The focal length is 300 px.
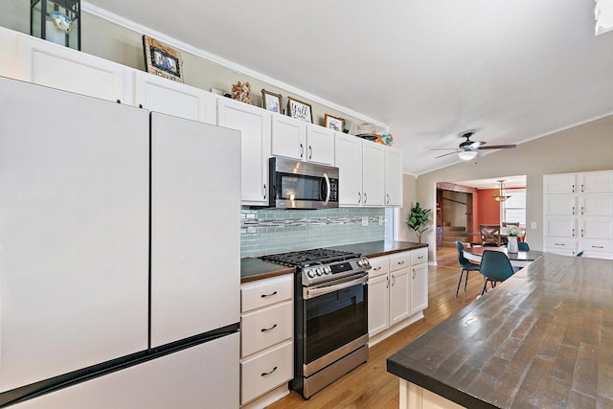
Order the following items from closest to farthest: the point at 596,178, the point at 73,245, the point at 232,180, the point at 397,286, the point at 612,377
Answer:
the point at 612,377 → the point at 73,245 → the point at 232,180 → the point at 397,286 → the point at 596,178

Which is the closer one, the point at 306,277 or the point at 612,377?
the point at 612,377

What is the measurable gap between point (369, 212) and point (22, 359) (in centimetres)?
343

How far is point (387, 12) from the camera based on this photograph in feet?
6.82

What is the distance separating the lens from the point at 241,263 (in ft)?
7.66

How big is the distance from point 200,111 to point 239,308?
1.32 metres

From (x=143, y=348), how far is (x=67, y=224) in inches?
25.1

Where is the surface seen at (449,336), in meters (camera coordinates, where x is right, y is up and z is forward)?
(0.47, -0.44, 1.00)

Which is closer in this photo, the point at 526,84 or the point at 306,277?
the point at 306,277

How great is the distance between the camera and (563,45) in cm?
279

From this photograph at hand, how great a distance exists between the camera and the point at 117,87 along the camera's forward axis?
1712 mm

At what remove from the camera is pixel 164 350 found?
57.7 inches

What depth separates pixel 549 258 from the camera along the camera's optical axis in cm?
278

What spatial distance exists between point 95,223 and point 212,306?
69 cm

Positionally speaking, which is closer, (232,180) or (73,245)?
(73,245)

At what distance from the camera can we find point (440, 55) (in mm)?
2662

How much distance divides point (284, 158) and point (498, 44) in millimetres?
2099

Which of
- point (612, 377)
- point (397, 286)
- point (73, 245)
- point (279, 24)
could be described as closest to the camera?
point (612, 377)

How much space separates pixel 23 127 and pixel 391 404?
2506 mm

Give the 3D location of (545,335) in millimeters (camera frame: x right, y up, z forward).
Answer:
(814, -447, 1028)

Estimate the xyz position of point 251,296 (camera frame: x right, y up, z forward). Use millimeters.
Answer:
(-346, -577, 1895)

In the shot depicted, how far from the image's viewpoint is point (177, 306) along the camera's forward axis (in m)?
1.48

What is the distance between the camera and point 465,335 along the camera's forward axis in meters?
1.01
